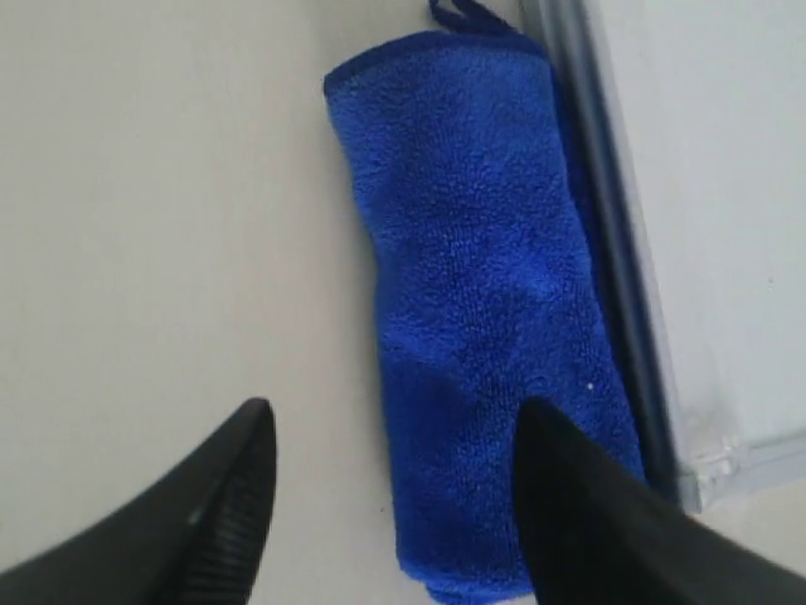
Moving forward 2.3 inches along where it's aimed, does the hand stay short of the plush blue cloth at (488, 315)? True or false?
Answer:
False
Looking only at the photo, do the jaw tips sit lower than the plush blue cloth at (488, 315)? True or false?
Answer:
True
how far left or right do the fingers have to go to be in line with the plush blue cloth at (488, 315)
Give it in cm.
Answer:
Right: 2.3 centimeters
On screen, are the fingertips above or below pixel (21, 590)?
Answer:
Above
